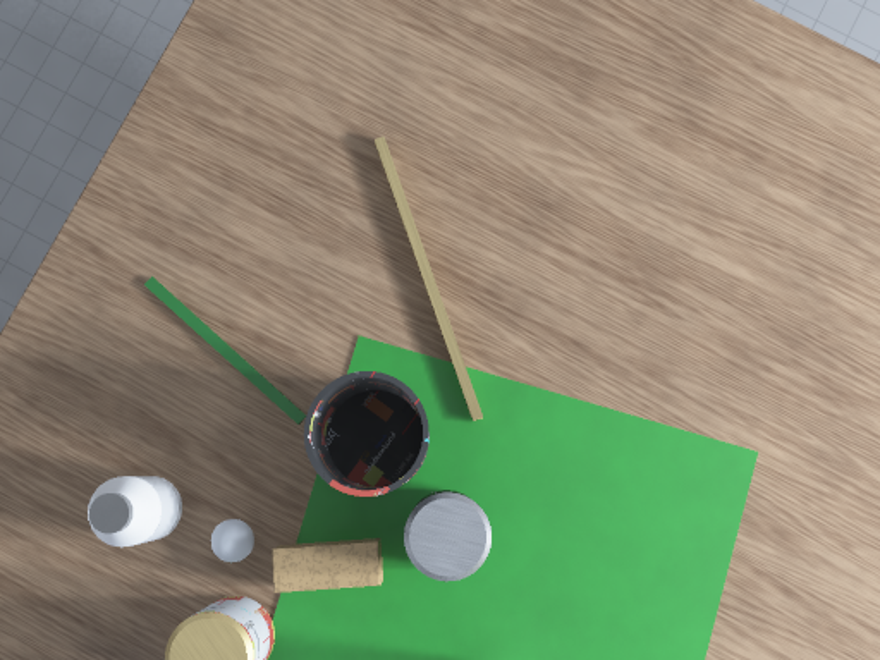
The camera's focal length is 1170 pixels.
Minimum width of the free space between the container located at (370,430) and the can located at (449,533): 0.7 in
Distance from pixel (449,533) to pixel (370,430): 6.2 in
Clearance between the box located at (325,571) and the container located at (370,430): 1.5 in
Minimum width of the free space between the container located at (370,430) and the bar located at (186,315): 0.7 in
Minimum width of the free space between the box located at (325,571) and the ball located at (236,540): 0.8 in
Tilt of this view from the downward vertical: 7 deg
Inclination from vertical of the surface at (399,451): 90 deg
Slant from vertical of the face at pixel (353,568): 90 deg
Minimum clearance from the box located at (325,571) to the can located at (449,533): 0.9 in
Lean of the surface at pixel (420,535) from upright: 90 deg
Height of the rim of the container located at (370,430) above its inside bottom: 5.1 in
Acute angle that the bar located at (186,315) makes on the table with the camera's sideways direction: 42 deg
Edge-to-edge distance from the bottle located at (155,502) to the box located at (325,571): 3.5 in
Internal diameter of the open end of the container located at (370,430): 3.3 in
